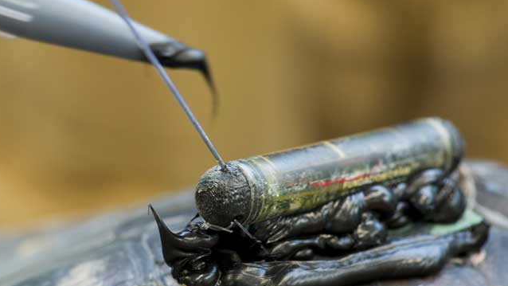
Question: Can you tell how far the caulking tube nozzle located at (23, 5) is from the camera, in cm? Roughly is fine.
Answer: Depth: 31 cm.

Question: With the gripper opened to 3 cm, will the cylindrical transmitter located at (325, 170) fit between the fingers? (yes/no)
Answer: yes

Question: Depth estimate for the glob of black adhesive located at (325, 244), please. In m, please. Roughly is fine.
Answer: Its depth is about 0.35 m.

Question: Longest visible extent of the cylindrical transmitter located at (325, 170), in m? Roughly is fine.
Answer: Somewhere around 0.07 m.

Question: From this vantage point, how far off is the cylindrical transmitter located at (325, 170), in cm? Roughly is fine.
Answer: Approximately 35 cm.

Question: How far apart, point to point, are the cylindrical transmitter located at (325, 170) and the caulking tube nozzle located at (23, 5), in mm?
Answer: It's about 92 mm.

